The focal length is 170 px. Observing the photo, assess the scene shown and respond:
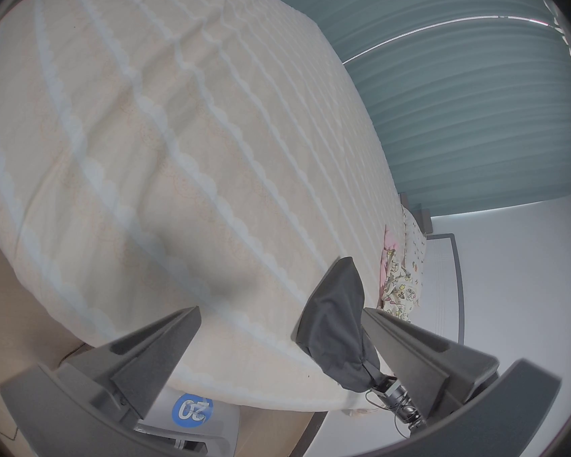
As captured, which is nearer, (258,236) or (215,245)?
(215,245)

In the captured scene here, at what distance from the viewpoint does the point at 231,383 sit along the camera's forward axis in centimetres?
15.0

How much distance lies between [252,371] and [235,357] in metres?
0.037

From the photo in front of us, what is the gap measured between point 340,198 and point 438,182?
1697mm

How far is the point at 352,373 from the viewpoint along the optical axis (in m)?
0.302

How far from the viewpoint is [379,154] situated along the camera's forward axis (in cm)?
92.1

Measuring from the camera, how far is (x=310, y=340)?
22.3 centimetres

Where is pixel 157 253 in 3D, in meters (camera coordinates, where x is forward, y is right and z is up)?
(0.120, -0.103, -0.020)

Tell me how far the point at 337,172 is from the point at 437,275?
1429 millimetres

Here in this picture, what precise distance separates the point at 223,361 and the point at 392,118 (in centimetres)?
173.6

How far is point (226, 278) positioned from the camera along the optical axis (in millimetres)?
165

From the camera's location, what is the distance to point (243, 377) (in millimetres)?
160

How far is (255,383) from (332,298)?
172 millimetres

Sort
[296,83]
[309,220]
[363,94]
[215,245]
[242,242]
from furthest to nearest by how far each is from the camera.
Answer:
[363,94] → [296,83] → [309,220] → [242,242] → [215,245]

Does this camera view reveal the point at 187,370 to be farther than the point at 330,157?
No

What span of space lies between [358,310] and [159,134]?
0.441m

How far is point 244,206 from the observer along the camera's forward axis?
191mm

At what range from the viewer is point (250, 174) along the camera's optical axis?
0.661 feet

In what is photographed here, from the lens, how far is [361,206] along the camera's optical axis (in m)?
0.490

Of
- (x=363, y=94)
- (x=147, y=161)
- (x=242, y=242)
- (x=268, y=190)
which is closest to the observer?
(x=147, y=161)

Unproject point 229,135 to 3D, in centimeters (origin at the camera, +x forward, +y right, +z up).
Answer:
(18.2, -6.5, 10.9)

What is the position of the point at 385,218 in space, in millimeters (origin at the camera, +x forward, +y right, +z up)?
(750, 467, 45)
